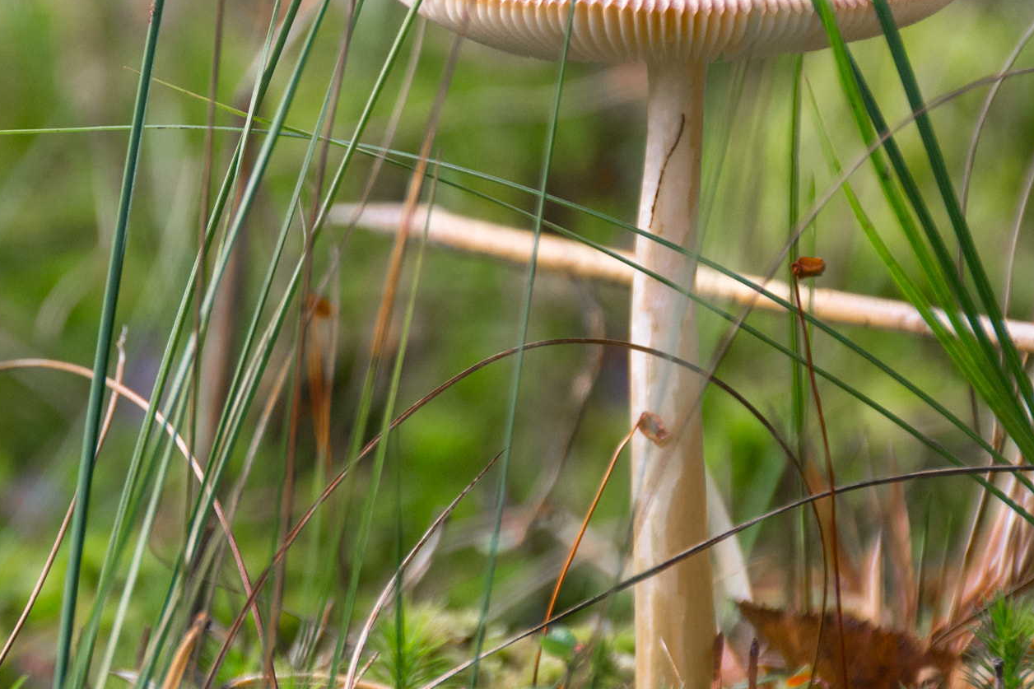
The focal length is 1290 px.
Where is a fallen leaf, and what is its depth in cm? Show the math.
Position in the image: (863, 655)
Endpoints: (742, 615), (948, 682)
Size in pixels = √((948 − 742)² + (682 − 615)²) = 217 px
True size ≈ 2.9 cm
Depth = focal length × true size / size in pixels = 1290 × 2.9 / 217 = 17.2 cm
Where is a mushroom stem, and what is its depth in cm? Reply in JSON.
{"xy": [672, 401], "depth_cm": 19.0}
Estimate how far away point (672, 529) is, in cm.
18.9
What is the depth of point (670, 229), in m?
0.185
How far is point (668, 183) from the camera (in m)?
0.184
